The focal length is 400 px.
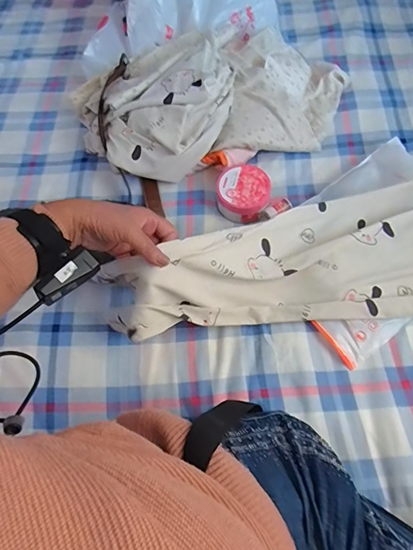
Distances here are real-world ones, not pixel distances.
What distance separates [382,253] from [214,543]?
50.6 cm

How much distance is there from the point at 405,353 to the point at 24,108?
813mm

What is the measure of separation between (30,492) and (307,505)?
0.915ft

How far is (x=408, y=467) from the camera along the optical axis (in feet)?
1.60

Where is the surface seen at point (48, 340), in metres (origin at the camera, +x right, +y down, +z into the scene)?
(-0.226, 0.094, 0.566)

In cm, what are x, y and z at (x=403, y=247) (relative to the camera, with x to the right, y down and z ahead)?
(29.7, -4.2, 59.6)

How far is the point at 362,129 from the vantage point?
756 millimetres

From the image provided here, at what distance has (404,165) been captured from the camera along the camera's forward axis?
66.6 centimetres

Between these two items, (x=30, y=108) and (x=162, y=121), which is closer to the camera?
(x=162, y=121)

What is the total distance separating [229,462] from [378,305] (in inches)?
13.83

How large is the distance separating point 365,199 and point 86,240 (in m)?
0.43

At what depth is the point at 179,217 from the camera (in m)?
0.68

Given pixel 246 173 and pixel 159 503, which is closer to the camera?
pixel 159 503

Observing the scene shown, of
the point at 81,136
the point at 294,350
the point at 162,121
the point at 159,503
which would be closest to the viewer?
the point at 159,503

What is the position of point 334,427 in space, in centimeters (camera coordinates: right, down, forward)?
(16.7, 20.0, 51.7)

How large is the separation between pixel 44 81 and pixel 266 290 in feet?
2.17

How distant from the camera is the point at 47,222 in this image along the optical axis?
42.2cm

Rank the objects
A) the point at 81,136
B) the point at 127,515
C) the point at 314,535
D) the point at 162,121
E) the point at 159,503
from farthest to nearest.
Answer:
the point at 81,136, the point at 162,121, the point at 314,535, the point at 159,503, the point at 127,515

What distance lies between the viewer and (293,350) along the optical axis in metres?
0.56

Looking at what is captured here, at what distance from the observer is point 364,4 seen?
93.0 cm

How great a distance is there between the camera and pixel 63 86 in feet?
2.73

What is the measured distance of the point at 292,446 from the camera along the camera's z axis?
1.306ft
